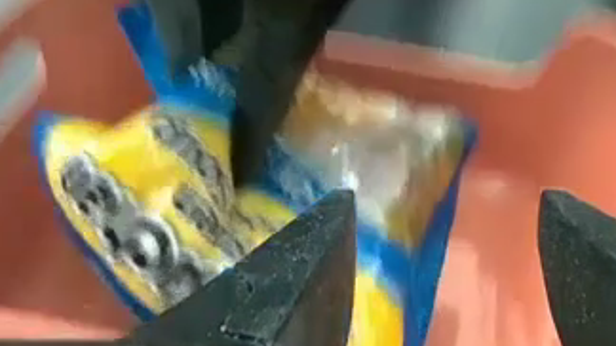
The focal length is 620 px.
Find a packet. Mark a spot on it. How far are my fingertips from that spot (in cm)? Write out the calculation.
Where the fingertips would meet: pixel (450, 215), depth: about 11.0 cm
Packet: pixel (162, 223), depth: about 15.0 cm
Ahead = object depth - fingertip depth = 15.0 - 11.0 = 4.0 cm
Right of the fingertips: about -6.7 cm
Down from the fingertips: about 0.9 cm
Total distance = sqrt(ahead^2 + right^2 + down^2) = sqrt(4.0^2 + (-6.7)^2 + 0.9^2) = 7.9 cm
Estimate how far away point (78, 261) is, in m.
0.207
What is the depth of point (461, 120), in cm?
22.2
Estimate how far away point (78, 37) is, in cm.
20.4
